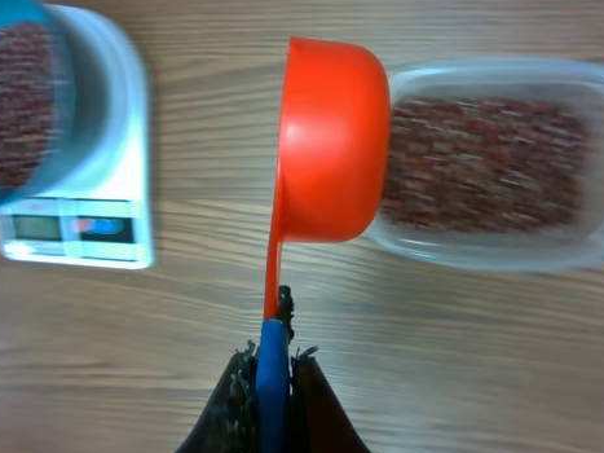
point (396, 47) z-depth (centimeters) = 32
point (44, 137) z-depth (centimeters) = 32
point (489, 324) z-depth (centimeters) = 33
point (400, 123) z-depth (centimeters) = 28
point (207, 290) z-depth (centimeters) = 37
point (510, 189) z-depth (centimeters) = 29
